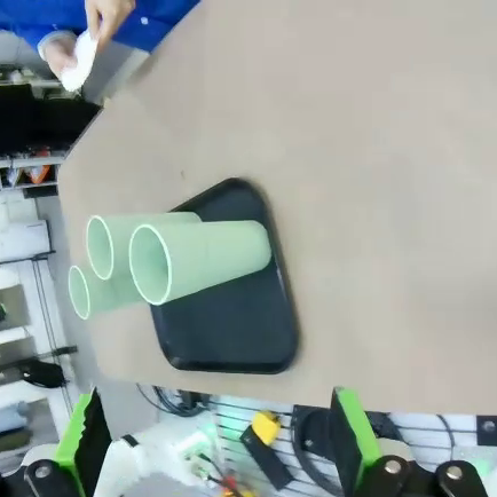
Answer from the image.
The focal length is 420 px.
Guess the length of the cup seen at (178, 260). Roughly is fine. 17 centimetres.
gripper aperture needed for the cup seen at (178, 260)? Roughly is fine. 7 centimetres.
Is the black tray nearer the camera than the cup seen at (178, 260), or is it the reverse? The cup.
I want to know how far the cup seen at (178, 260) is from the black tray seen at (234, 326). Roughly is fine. 21 centimetres.
